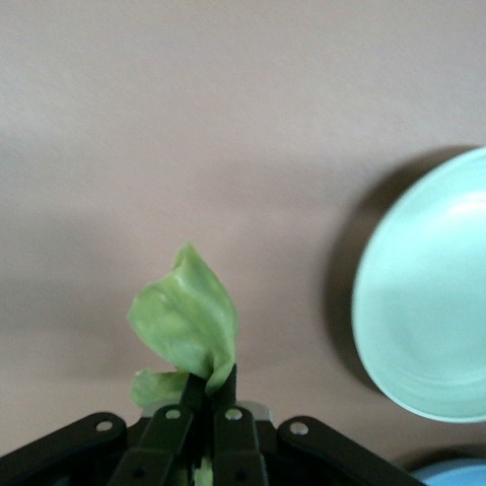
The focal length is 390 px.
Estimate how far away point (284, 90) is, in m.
0.232
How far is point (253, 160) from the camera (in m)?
0.240
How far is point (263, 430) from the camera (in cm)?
11.4
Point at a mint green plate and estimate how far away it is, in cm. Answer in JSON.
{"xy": [456, 301], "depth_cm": 27.7}
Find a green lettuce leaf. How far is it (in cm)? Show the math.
Location: (184, 315)
Edge pixels: (180, 250), (185, 379)
Size in the image = √((185 - 180)² + (379 - 250)²) = 129 px
True size ≈ 4.6 cm
Depth = focal length · true size / size in the image = 390 · 4.6 / 129 = 13.9 cm
